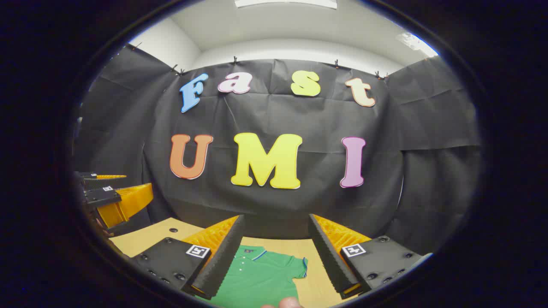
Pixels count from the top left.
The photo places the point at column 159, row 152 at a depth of 25.8 in.
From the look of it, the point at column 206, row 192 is 25.5 in from the camera.
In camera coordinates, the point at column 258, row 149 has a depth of 26.8 in.
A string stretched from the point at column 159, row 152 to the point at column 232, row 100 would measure 23.7 in.
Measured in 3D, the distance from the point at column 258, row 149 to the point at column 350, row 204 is 23.8 in.
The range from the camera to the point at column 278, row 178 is 25.9 in.
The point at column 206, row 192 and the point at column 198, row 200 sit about 3.4 in from each other.
